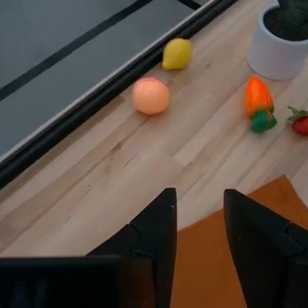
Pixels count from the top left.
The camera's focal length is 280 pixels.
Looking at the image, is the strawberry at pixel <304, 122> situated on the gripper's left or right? right
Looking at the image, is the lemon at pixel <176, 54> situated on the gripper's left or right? left
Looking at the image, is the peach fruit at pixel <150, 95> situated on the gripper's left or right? left
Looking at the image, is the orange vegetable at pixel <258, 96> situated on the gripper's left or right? right
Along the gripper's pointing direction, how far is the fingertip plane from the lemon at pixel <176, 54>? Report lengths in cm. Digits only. 36.4
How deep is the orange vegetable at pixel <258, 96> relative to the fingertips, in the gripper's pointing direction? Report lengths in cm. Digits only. 30.3
